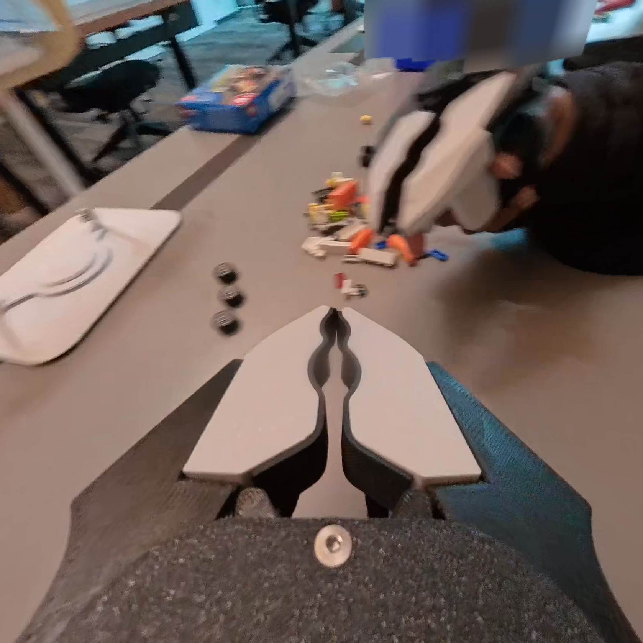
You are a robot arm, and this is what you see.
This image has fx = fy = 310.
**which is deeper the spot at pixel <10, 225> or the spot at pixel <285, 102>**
spot at pixel <10, 225>

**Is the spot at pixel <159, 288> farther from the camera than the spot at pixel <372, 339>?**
Yes

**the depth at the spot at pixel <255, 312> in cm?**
28.3

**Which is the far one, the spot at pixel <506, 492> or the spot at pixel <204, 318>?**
spot at pixel <204, 318>

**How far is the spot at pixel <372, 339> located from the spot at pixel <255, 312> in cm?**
19.6

